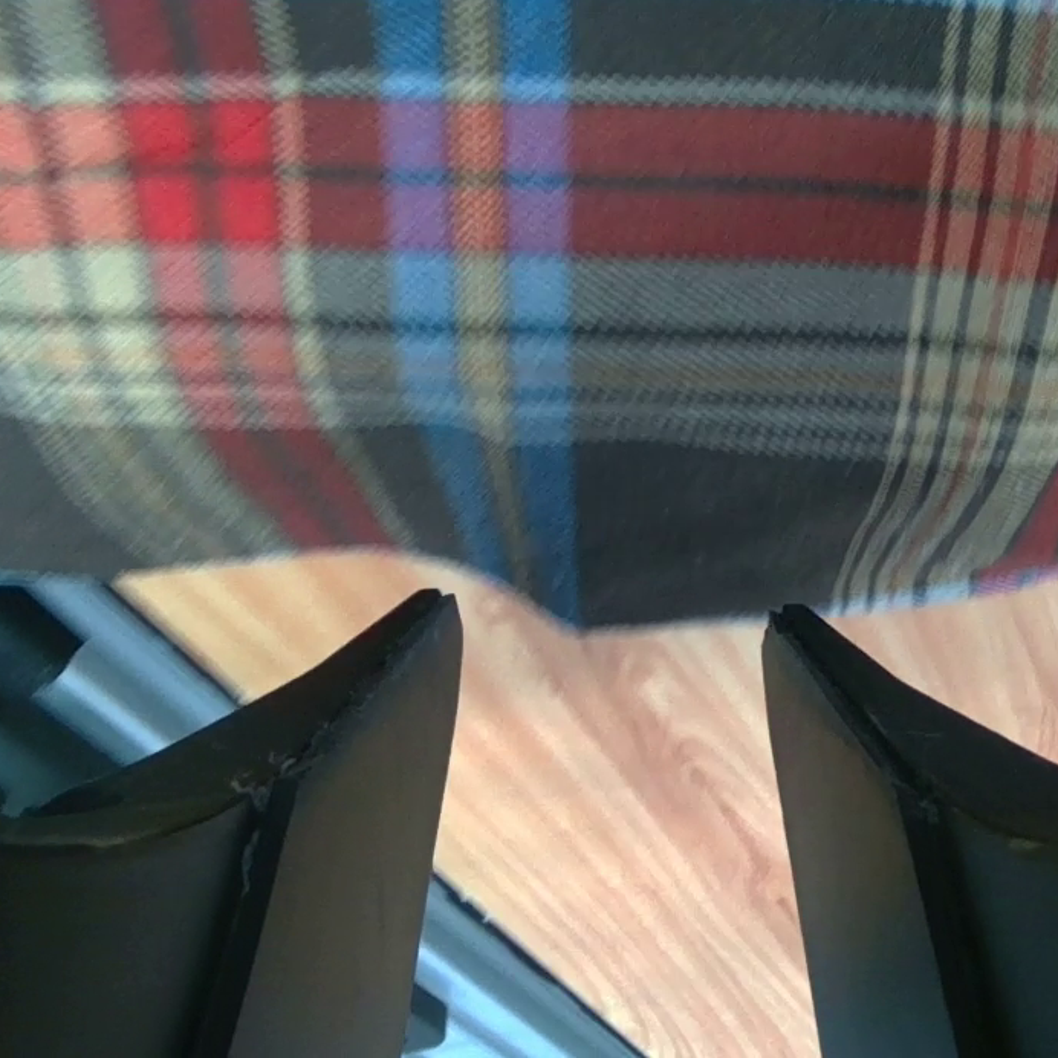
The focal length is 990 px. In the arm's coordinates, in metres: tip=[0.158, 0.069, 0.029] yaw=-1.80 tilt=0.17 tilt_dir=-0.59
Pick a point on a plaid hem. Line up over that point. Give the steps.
Plaid hem: at (567, 256)
Spot straight below the gripper: (602, 519)
Gap right in the picture ≈ -0.004 m
Gap up in the picture ≈ 0.048 m
Picture right, in the arm's axes = (cos(yaw), sin(yaw)) = (cos(-1.80), sin(-1.80)) = (-0.227, -0.974)
Picture up, in the arm's axes = (-sin(yaw), cos(yaw)) = (0.974, -0.227)
Move = gap right * picture right + gap up * picture up = -0.004 * (-0.227, -0.974) + 0.048 * (0.974, -0.227) = (0.048, -0.007) m
Goal = tip + move = (0.158, 0.069) + (0.048, -0.007) = (0.206, 0.062) m
Distance to move = sqrt(0.048^2 + (-0.007)^2) = 0.049 m
Already lined up (within 0.02 m)? 0.049 >= 0.02, so no
